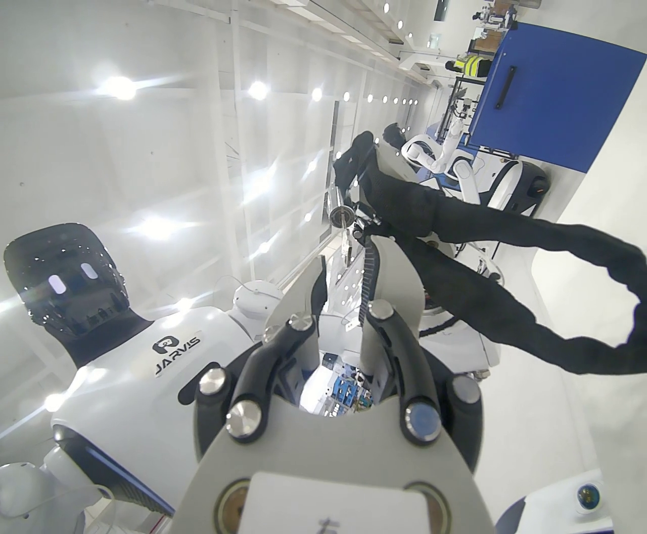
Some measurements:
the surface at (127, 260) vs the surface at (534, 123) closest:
surface at (534, 123)
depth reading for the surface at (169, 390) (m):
0.31
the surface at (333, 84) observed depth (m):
4.74
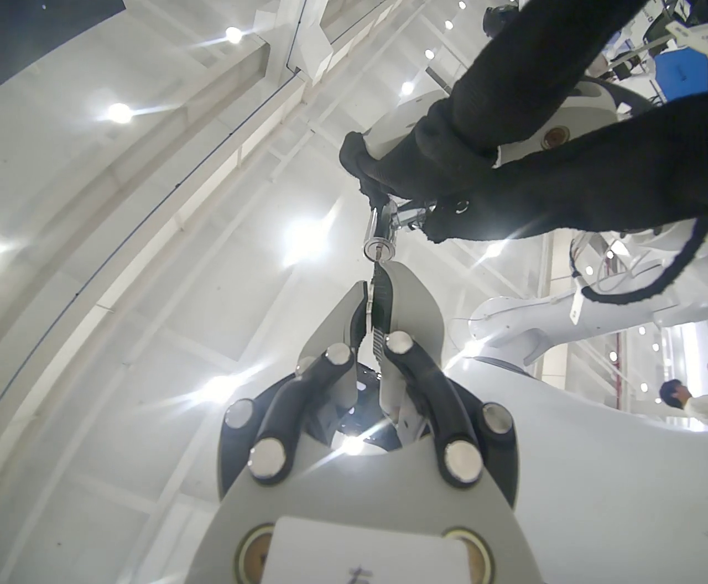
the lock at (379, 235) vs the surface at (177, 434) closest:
lock at (379, 235)
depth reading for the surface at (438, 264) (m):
4.07
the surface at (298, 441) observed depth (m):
0.06
